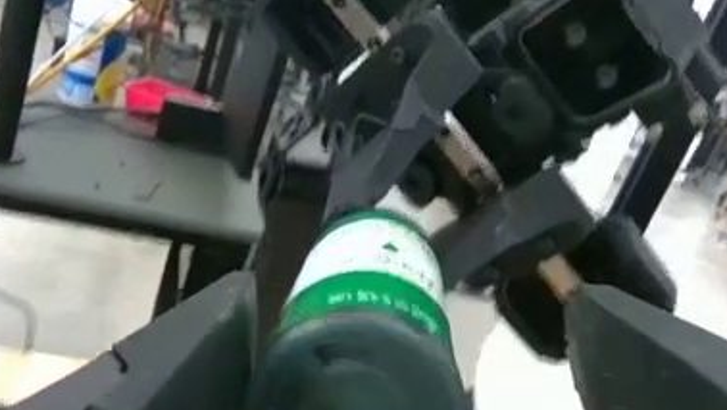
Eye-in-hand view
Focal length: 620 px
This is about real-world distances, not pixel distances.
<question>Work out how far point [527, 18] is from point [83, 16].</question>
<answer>Approx. 113.6 centimeters.</answer>
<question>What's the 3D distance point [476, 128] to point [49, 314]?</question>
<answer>Approx. 225.7 centimeters.</answer>
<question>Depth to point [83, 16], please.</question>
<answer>Approx. 114.9 centimeters.</answer>
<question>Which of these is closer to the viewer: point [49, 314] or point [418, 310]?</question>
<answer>Point [418, 310].</answer>
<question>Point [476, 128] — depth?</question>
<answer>Approx. 22.9 centimeters.</answer>
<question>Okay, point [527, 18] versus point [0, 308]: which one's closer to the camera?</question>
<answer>Point [527, 18].</answer>
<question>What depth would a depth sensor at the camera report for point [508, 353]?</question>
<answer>Approx. 56.2 centimeters.</answer>
